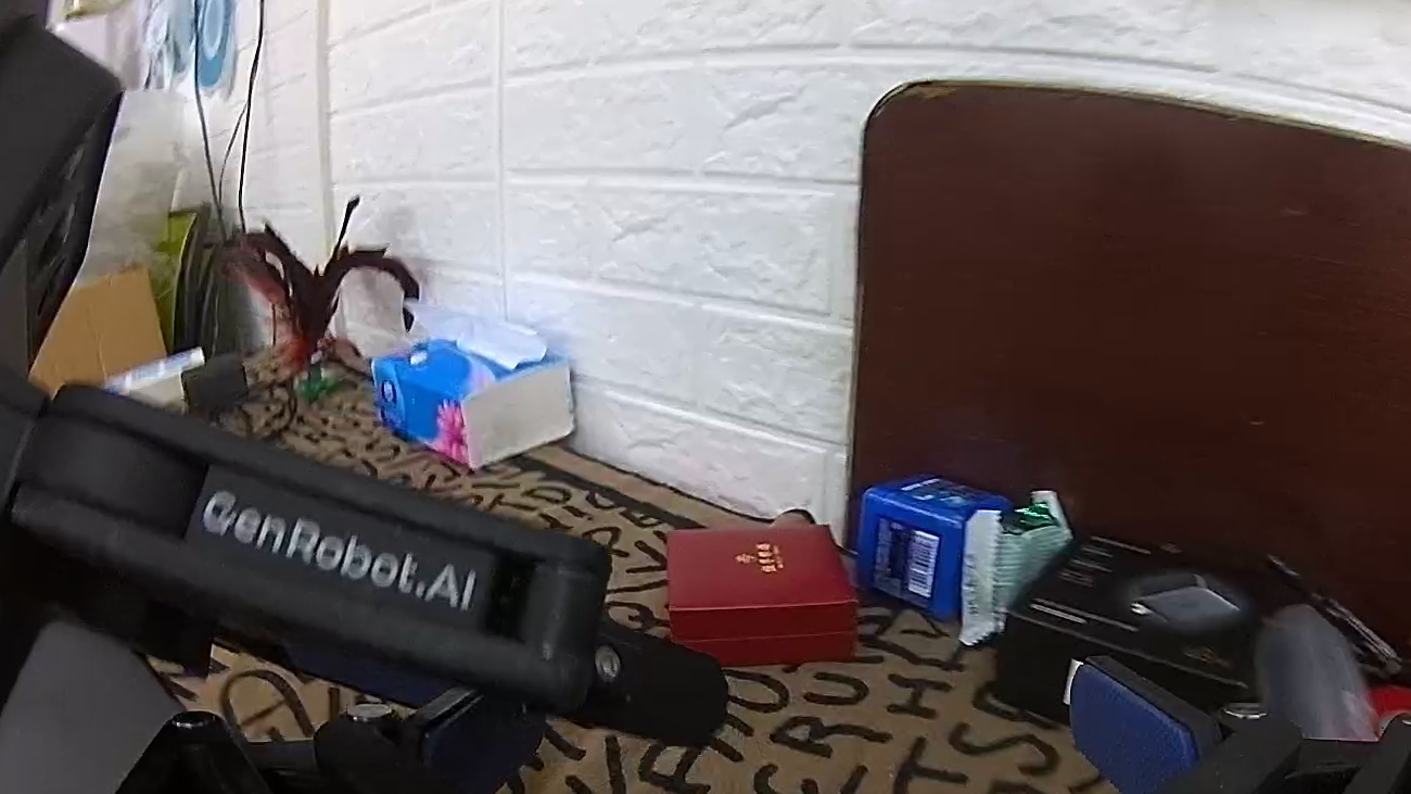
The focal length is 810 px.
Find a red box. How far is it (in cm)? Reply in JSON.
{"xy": [763, 593], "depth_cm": 34.7}
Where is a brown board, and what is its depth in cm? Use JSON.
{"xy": [1224, 330], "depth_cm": 32.0}
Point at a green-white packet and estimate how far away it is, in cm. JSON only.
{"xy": [1013, 558], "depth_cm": 36.0}
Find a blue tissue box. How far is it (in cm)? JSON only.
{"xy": [470, 401], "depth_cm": 51.6}
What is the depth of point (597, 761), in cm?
29.0
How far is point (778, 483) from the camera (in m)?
0.513
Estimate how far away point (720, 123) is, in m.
0.449
